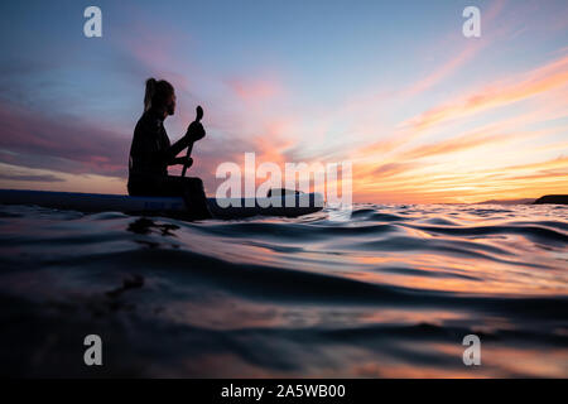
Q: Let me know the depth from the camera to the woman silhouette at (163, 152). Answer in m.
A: 2.58
